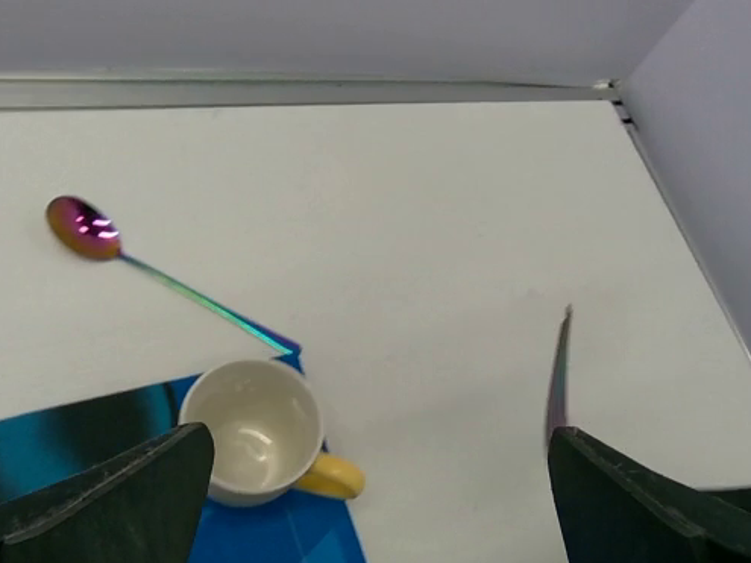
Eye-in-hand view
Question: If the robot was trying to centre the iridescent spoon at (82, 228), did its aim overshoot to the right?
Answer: Yes

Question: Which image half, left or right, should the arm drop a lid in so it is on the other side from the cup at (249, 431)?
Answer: Right

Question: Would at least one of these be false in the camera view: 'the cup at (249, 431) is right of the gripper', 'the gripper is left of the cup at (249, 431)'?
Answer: Yes

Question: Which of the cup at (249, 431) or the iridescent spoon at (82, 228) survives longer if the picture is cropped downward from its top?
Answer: The cup

